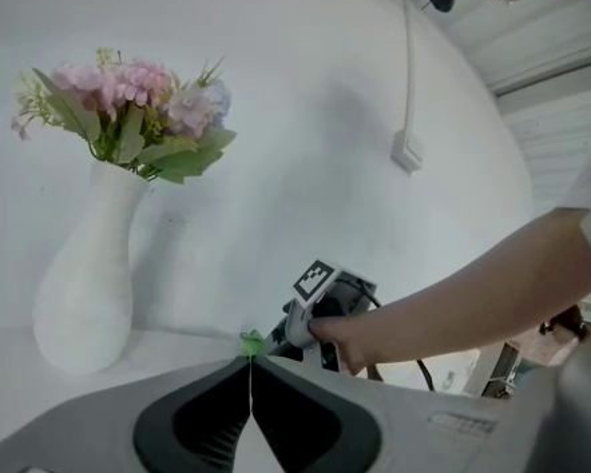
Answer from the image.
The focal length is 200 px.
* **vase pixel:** (84, 294)
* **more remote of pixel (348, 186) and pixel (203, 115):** Pixel (348, 186)
